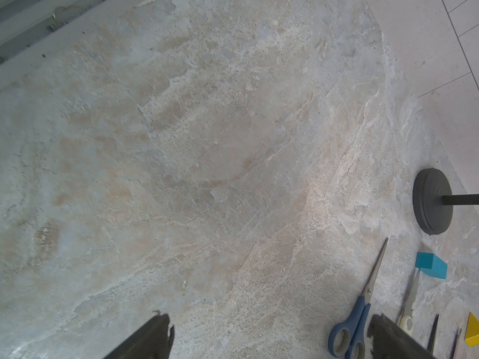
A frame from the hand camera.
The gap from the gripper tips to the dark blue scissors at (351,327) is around 8.5 inches.
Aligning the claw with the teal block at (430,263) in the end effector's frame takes 9.9 inches right and 5.8 inches down.
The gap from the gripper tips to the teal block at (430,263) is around 13.9 inches.
